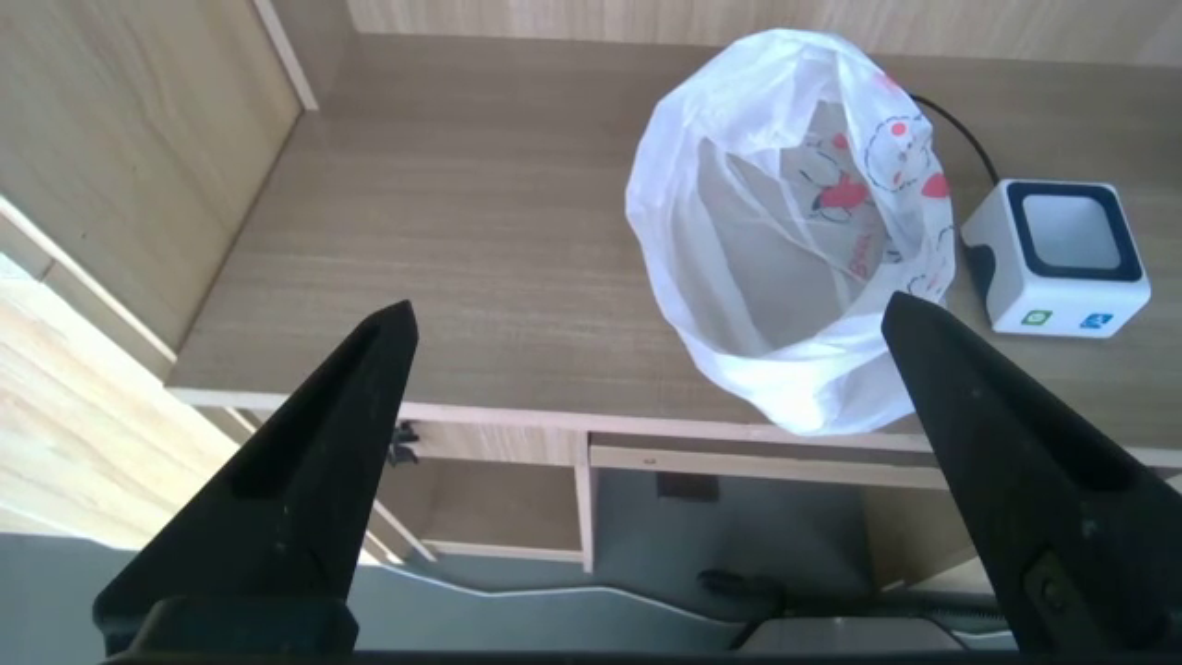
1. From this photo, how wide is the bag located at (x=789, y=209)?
That'd be about 23.9 cm.
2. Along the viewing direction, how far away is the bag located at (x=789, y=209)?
54.7 cm, roughly.
